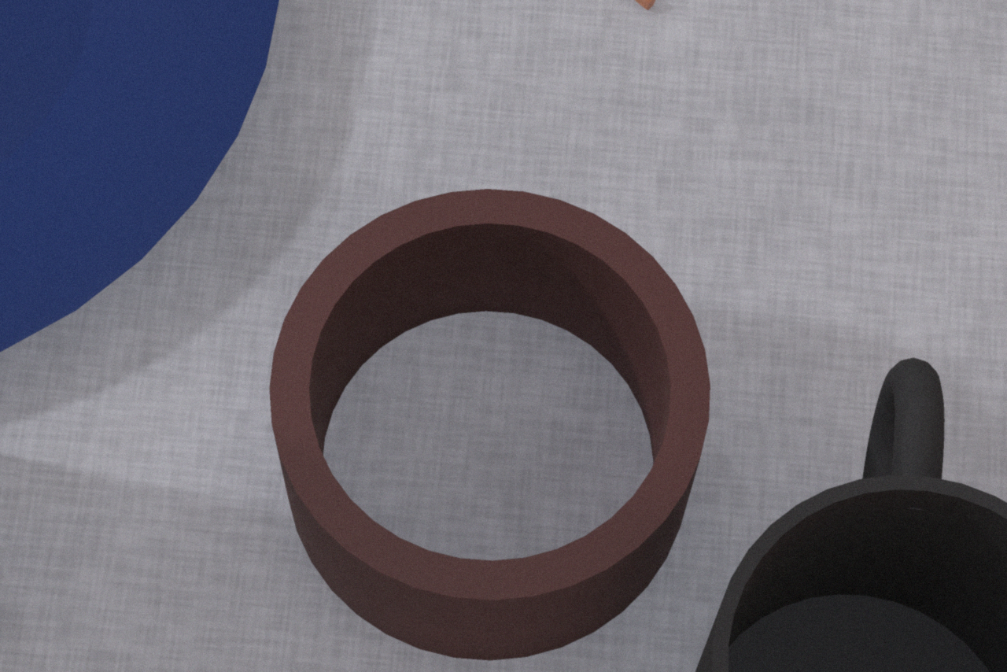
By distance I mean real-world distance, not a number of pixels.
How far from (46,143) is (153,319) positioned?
5.1 centimetres

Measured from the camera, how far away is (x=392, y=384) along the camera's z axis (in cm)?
52.7

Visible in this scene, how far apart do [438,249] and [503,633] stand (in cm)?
8.5

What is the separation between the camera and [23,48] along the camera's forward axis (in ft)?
1.821

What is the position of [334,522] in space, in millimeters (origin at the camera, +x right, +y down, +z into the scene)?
(-35, 38, 463)

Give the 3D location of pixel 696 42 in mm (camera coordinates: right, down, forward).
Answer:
(48, -73, 563)

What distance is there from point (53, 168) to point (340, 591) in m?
0.125

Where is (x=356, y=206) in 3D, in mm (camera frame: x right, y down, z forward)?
(-35, -31, 544)

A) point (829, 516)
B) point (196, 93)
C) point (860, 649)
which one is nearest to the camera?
point (829, 516)

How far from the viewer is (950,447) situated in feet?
1.716

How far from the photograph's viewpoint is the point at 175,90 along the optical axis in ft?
1.779

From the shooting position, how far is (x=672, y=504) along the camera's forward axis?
18.34 inches

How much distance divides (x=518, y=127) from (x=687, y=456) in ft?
0.386

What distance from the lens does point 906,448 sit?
17.76 inches

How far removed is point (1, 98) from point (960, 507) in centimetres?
25.4

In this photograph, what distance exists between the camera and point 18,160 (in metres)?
0.542

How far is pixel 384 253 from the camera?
48.7 centimetres

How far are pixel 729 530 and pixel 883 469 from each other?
0.041 m

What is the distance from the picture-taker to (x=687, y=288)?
537 mm

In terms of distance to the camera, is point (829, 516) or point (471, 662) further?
point (471, 662)

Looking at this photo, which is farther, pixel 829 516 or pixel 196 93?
pixel 196 93

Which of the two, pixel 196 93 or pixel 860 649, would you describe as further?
pixel 196 93

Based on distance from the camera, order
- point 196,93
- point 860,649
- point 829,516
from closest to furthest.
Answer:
point 829,516
point 860,649
point 196,93
